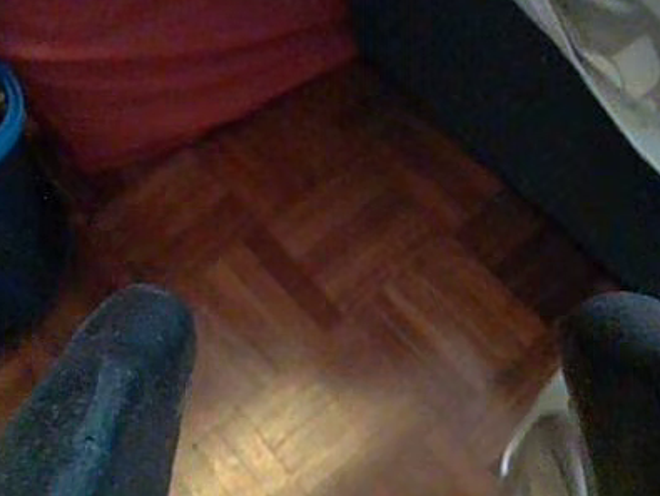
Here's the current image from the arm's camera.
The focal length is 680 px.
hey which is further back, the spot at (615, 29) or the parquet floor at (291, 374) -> the parquet floor at (291, 374)
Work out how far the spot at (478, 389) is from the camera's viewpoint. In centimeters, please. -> 57.0 cm
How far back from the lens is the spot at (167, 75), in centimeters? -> 61.6 cm
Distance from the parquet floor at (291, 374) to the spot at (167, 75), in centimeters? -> 29.2 cm
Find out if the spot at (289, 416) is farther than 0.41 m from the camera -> yes
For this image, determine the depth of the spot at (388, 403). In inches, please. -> 22.6 in
